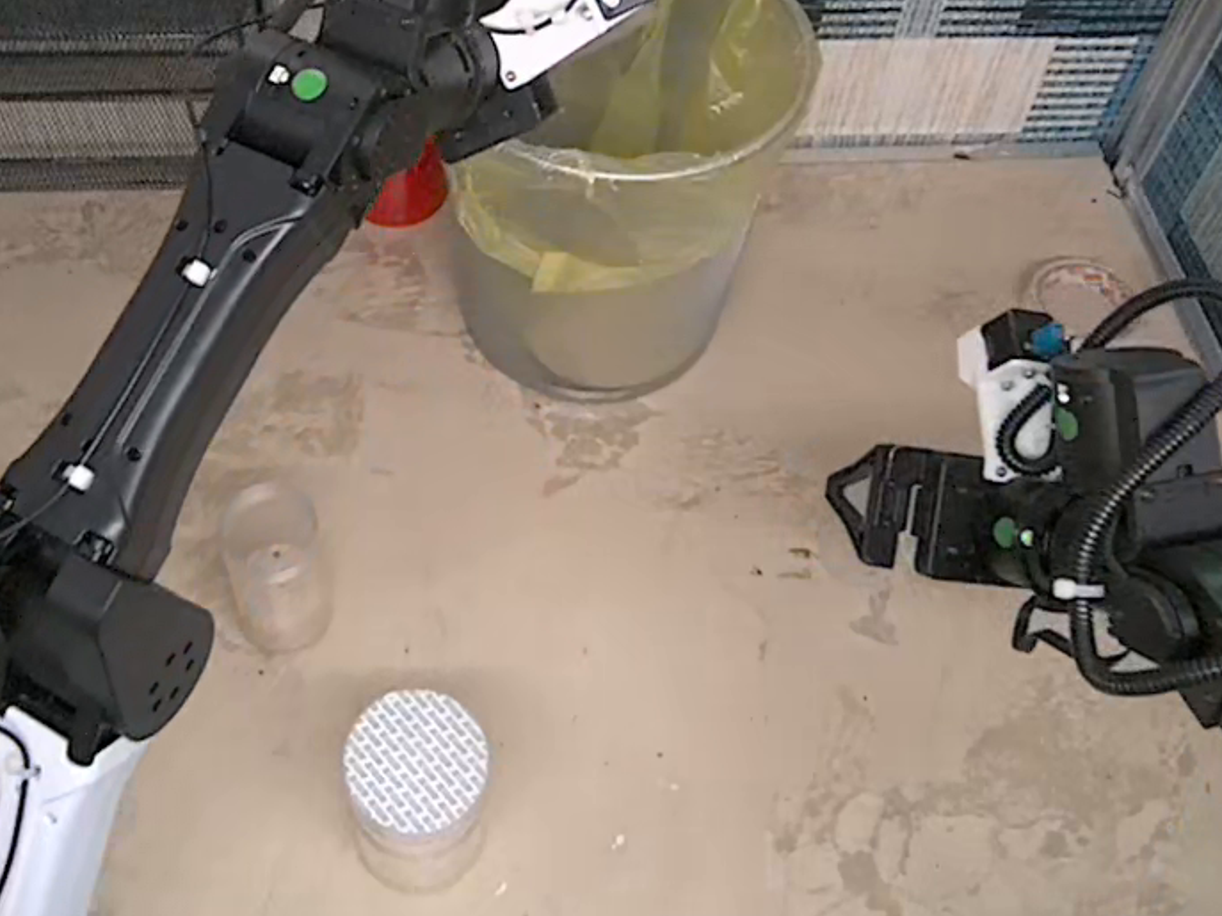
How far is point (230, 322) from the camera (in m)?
0.555
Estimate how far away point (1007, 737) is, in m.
0.902
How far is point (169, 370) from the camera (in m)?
0.546
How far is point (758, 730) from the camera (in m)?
0.906
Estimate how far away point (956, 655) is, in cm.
93.6
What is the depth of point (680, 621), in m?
0.953
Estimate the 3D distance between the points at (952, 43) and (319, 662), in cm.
76.3
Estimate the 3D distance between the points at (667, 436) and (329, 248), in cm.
52.9
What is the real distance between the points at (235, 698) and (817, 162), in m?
0.704
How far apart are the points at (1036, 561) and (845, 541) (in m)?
0.325
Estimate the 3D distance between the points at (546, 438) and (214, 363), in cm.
53.1
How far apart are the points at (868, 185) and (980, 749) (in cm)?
51.5
